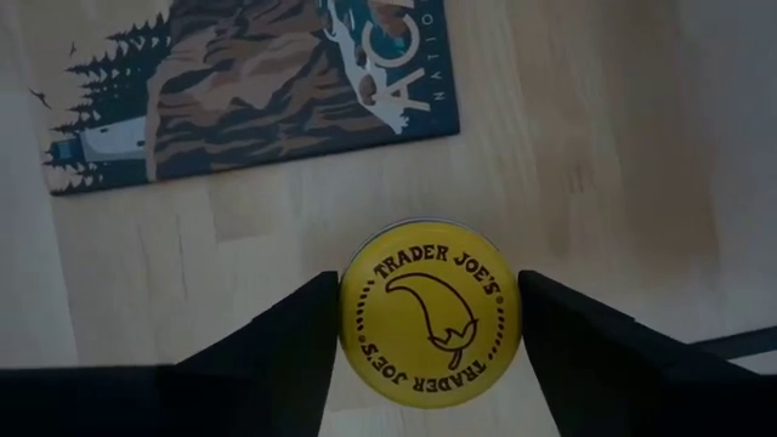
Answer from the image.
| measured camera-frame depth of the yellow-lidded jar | 10 cm |
